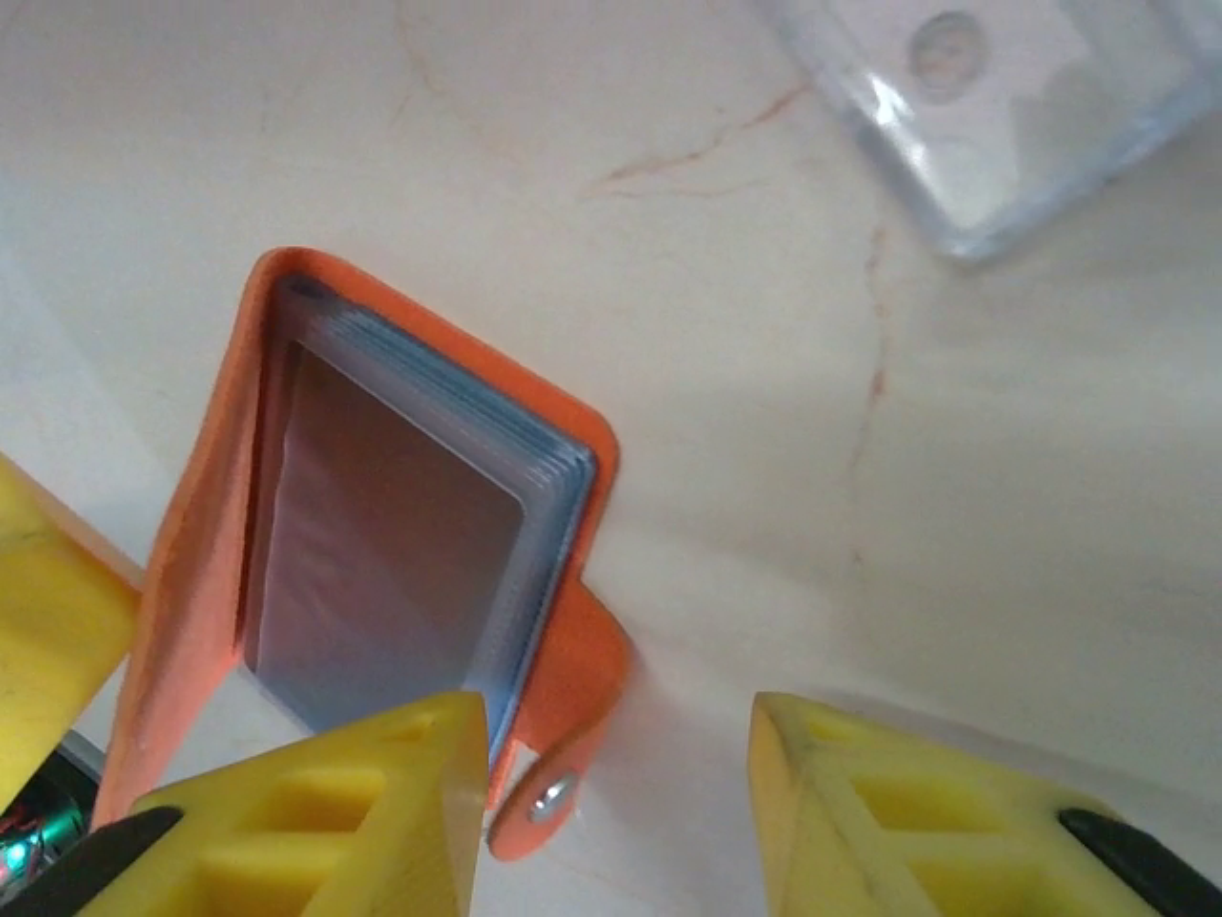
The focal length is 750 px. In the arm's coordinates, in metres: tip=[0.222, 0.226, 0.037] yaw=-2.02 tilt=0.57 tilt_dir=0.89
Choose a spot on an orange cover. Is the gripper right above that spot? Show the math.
Orange cover: pixel (592, 640)
Spot straight below the gripper: (709, 630)
Error right in the image ~ -0.021 m
Error up in the image ~ -0.009 m
Image right, in the arm's axes = (cos(yaw), sin(yaw)) = (cos(-2.02), sin(-2.02)) = (-0.434, -0.901)
Image up, in the arm's axes = (-sin(yaw), cos(yaw)) = (0.901, -0.434)
Move = error right * image right + error up * image up = -0.021 * (-0.434, -0.901) + (-0.009) * (0.901, -0.434) = (0.001, 0.023) m
New position = tip + move = (0.222, 0.226) + (0.001, 0.023) = (0.223, 0.249) m
Distance to move = sqrt(0.001**2 + 0.023**2) = 0.023 m
Lined up (within 0.02 m)? 0.023 >= 0.02, so no
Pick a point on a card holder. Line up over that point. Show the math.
Card holder: pixel (375, 535)
Spot straight below the gripper: (709, 630)
Error right in the image ~ -0.065 m
Error up in the image ~ 0.002 m
Image right, in the arm's axes = (cos(yaw), sin(yaw)) = (cos(-2.02), sin(-2.02)) = (-0.434, -0.901)
Image up, in the arm's axes = (-sin(yaw), cos(yaw)) = (0.901, -0.434)
Move = error right * image right + error up * image up = -0.065 * (-0.434, -0.901) + 0.002 * (0.901, -0.434) = (0.030, 0.058) m
New position = tip + move = (0.222, 0.226) + (0.030, 0.058) = (0.252, 0.284) m
Distance to move = sqrt(0.030**2 + 0.058**2) = 0.065 m
Lined up before moving (within 0.02 m)? 0.065 >= 0.02, so no
